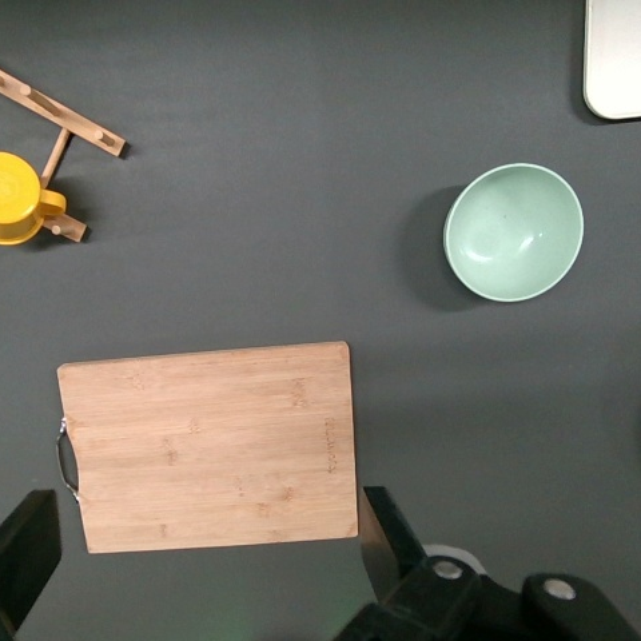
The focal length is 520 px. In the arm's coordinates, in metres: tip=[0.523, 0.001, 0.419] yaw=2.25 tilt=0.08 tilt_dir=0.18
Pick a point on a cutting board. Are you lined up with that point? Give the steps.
Cutting board: at (208, 448)
Spot straight below the gripper: (250, 320)
Offset right in the image ≈ -0.051 m
Offset up in the image ≈ -0.148 m
Image right, in the arm's axes = (cos(yaw), sin(yaw)) = (cos(2.25), sin(2.25)) = (-0.628, 0.778)
Image up, in the arm's axes = (-sin(yaw), cos(yaw)) = (-0.778, -0.628)
Move = offset right × image right + offset up × image up = -0.051 × (-0.628, 0.778) + (-0.148) × (-0.778, -0.628) = (0.147, 0.053) m
Target = tip + move = (0.523, 0.001) + (0.147, 0.053) = (0.670, 0.054) m
Length of the move = √(0.147² + 0.053²) = 0.156 m
Lined up (within 0.02 m)? 0.156 ≥ 0.02, so no
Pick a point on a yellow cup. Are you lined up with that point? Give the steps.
Yellow cup: at (7, 206)
Spot straight below the gripper: (250, 320)
Offset right in the image ≈ -0.215 m
Offset up in the image ≈ 0.125 m
Image right, in the arm's axes = (cos(yaw), sin(yaw)) = (cos(2.25), sin(2.25)) = (-0.628, 0.778)
Image up, in the arm's axes = (-sin(yaw), cos(yaw)) = (-0.778, -0.628)
Move = offset right × image right + offset up × image up = -0.215 × (-0.628, 0.778) + 0.125 × (-0.778, -0.628) = (0.038, -0.246) m
Target = tip + move = (0.523, 0.001) + (0.038, -0.246) = (0.561, -0.245) m
Length of the move = √(0.038² + (-0.246)²) = 0.249 m
Lined up (within 0.02 m)? 0.249 ≥ 0.02, so no
